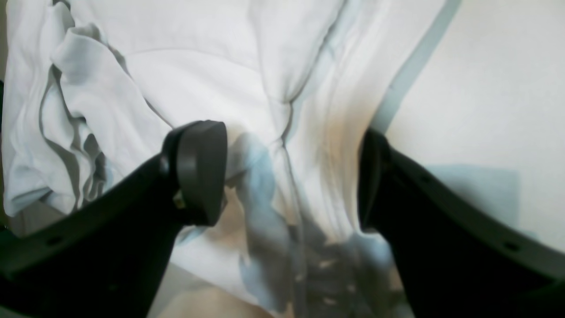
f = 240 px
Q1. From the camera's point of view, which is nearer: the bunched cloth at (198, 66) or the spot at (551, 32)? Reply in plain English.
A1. Should be the spot at (551, 32).

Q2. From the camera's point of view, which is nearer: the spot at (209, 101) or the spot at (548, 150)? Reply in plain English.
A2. Should be the spot at (548, 150).

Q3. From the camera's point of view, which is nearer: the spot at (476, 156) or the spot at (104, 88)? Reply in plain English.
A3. Should be the spot at (476, 156).

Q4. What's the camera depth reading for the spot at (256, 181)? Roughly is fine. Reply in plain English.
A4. Approximately 122 mm.

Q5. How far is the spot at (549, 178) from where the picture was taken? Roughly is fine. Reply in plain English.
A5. The depth is 87 mm.

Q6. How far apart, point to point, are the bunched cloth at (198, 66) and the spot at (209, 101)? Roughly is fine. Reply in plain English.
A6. Just about 19 mm.

